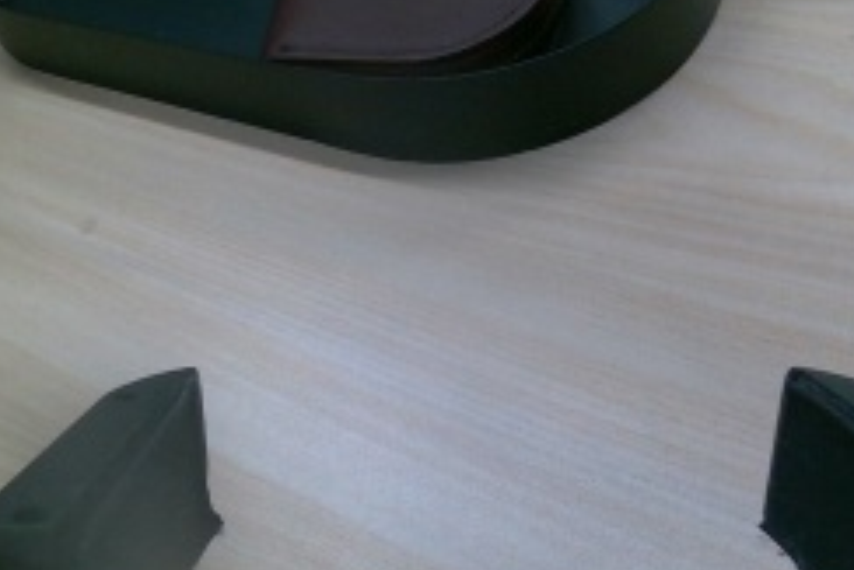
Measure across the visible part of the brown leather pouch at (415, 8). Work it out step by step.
Actual size ≈ 8.1 cm
Endpoints: (278, 8), (561, 8)
Size in pixels = 561 − 278 = 283 px
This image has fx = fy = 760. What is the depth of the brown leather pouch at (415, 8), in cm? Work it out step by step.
Distance = focal length × actual size / size in pixels = 760 × 8.1 / 283 = 21.8 cm
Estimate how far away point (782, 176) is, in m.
0.187
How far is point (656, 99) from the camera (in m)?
0.208
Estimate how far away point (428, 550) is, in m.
0.161
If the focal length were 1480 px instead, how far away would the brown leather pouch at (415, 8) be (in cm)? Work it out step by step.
Distance = focal length × actual size / size in pixels = 1480 × 8.1 / 283 = 42.4 cm
